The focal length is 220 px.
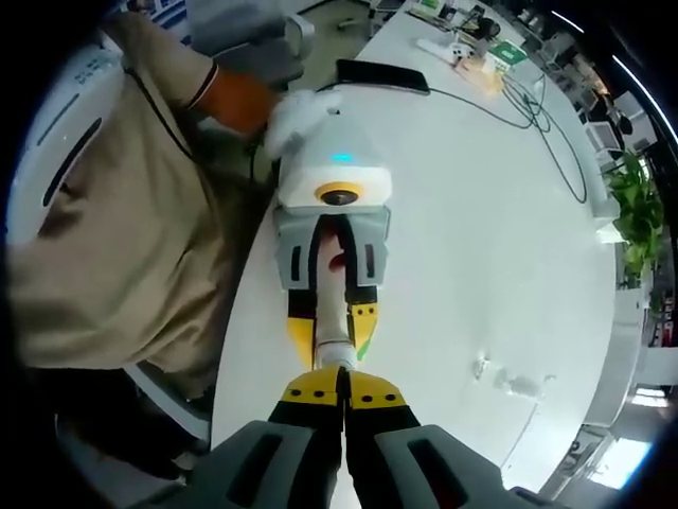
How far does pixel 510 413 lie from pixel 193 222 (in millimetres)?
575

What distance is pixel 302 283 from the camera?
0.164m

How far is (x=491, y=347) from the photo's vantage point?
261 millimetres

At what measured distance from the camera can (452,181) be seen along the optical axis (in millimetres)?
280

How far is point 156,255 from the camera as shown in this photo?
174 millimetres

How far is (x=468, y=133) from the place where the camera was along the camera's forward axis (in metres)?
0.302

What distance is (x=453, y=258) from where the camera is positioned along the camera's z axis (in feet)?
0.869

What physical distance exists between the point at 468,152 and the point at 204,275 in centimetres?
41.5

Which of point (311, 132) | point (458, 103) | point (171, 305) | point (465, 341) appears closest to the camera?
point (311, 132)

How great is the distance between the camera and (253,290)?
0.737 ft

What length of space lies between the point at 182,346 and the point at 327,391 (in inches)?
9.78

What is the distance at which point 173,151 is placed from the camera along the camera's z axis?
7.10 inches

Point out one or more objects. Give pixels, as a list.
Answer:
- transparent cover (517, 382)
- beige shirt (117, 233)
- bottle (333, 331)

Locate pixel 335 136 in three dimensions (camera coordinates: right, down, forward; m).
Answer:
(-0.007, -0.068, 0.108)

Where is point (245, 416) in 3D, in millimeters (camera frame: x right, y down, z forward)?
(-124, 185, 202)

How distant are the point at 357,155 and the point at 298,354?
0.202 m

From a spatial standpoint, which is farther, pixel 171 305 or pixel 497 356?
pixel 497 356

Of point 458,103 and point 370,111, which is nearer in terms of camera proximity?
point 370,111
